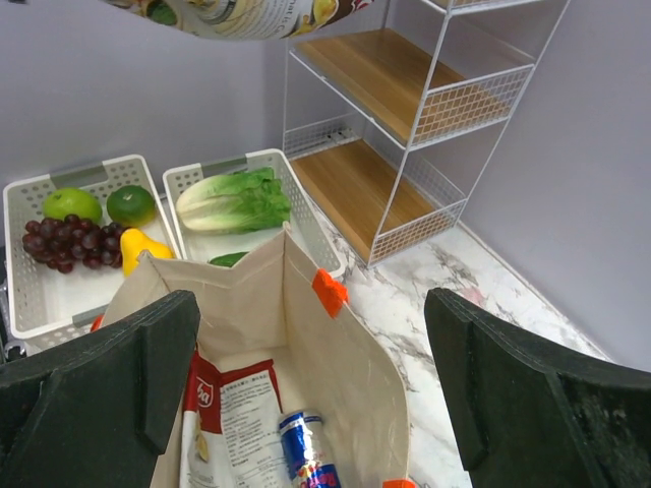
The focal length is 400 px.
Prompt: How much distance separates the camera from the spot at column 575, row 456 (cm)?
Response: Approximately 6.2 centimeters.

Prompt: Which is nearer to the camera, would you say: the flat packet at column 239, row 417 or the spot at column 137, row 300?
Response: The spot at column 137, row 300, by the look of it.

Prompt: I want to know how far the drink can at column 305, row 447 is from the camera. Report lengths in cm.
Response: Around 44.8 centimeters.

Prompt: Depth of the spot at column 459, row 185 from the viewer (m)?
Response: It's 0.715 meters away.

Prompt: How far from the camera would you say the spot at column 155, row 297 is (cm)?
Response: Looks like 36.0 centimeters.

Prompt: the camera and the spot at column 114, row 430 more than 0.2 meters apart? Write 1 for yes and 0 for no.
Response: 0

